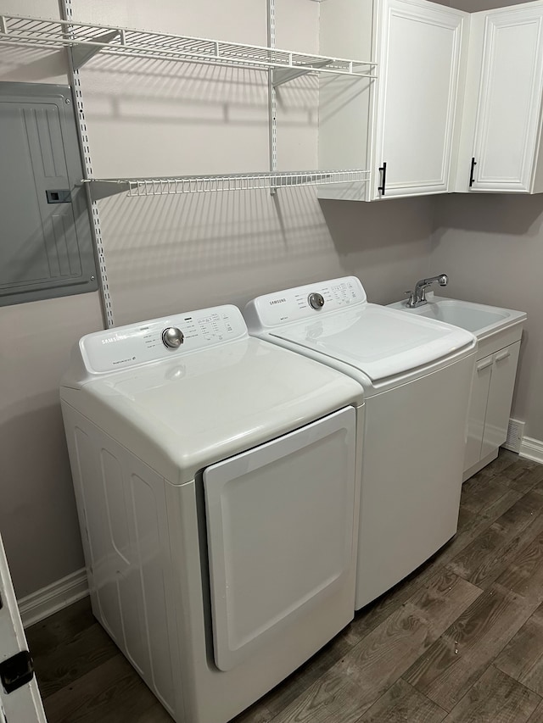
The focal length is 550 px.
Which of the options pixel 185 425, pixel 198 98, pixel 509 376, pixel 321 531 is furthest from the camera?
pixel 509 376

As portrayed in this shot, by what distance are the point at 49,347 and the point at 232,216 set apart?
2.74ft

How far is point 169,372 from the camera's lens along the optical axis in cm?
164

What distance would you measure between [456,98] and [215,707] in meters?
2.49

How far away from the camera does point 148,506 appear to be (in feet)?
4.44

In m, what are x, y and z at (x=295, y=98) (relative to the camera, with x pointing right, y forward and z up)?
(0.10, 2.19, 1.04)

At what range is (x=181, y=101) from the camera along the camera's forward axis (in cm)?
187

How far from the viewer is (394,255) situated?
2.88 metres

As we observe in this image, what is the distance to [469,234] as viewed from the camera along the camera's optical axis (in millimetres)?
2926

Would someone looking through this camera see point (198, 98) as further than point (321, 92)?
No

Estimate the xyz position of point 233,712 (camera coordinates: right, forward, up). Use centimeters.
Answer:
(-11, 156, -99)

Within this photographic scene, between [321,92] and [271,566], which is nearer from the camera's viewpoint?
[271,566]

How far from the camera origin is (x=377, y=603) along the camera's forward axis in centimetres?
202

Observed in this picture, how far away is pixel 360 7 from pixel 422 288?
126 centimetres

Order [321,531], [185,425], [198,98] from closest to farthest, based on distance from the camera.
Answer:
[185,425], [321,531], [198,98]

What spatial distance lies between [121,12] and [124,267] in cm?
76

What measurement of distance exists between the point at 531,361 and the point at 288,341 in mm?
1549

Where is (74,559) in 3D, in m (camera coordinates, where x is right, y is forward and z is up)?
(-0.72, 2.02, -0.72)

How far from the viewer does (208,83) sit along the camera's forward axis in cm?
192

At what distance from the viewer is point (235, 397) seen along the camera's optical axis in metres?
1.47

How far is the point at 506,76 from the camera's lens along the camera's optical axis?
232 centimetres

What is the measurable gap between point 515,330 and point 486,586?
3.91 feet

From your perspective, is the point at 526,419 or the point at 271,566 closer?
the point at 271,566
